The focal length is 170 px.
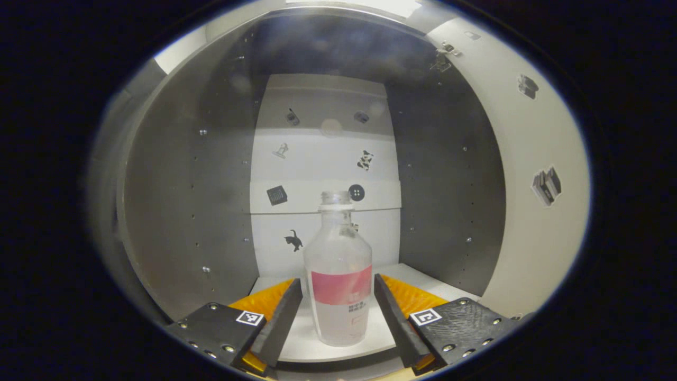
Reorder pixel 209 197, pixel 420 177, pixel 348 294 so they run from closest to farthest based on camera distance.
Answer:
1. pixel 348 294
2. pixel 209 197
3. pixel 420 177

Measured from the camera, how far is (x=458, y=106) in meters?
0.204

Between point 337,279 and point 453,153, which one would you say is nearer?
point 337,279

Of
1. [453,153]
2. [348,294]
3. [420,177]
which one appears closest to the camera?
[348,294]

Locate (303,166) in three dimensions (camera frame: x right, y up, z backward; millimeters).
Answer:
(-72, 61, -356)

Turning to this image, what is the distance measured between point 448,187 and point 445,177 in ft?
0.069

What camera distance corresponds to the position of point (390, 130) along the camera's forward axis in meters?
0.418

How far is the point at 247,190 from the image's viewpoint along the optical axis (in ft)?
1.028

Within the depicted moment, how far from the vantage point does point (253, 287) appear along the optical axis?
264 millimetres

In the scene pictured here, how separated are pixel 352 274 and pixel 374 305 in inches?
7.06

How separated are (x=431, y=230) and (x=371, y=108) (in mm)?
387

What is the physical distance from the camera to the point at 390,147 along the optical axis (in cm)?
41.0

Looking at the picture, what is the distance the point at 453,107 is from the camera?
215 millimetres

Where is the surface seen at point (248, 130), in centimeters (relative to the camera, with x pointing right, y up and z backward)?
(-18.6, 14.5, -29.6)

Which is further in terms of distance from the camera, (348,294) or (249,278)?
(249,278)

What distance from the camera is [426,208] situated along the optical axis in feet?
1.035

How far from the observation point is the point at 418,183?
0.340 meters

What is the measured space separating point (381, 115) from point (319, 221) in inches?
14.25

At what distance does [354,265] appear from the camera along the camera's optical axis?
0.367 ft

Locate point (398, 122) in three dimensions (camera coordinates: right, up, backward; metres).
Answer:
(0.162, 0.210, -0.396)

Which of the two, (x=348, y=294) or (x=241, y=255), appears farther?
(x=241, y=255)

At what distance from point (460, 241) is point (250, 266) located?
0.397 m
